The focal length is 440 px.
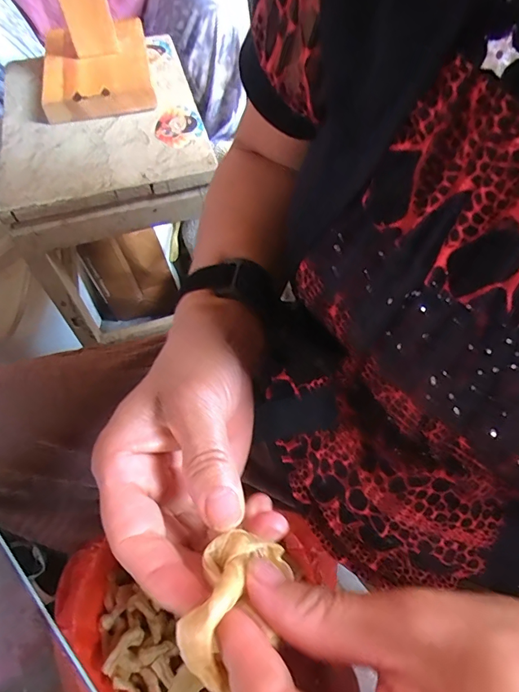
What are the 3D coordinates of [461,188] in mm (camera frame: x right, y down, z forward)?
(80, -62, 178)

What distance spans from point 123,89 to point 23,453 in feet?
1.616

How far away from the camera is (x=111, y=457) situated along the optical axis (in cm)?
18.6

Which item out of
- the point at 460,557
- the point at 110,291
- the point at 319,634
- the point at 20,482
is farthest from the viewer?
the point at 110,291

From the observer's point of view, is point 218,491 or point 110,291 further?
point 110,291

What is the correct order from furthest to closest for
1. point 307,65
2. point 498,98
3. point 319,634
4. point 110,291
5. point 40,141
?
point 110,291, point 40,141, point 307,65, point 498,98, point 319,634

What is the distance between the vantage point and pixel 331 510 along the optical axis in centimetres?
34.7

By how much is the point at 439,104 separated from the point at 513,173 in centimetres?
3.9

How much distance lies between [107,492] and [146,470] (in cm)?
1.8

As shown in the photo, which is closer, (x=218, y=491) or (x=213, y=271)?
(x=218, y=491)

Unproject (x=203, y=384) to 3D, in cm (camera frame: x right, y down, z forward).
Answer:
(-2.4, 1.7, 19.1)

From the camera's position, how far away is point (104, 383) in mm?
341

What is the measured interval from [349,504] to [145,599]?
30.0cm

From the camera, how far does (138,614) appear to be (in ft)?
1.570

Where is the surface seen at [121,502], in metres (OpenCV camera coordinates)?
(-0.056, 0.063, 0.174)

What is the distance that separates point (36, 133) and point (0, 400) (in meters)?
0.405

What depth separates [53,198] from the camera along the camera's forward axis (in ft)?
1.632

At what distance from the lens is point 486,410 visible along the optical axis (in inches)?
7.15

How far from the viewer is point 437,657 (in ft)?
0.353

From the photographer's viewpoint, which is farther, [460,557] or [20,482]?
[20,482]

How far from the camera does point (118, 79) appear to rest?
23.45 inches

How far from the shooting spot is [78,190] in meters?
0.506

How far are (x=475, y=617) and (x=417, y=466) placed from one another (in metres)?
0.158
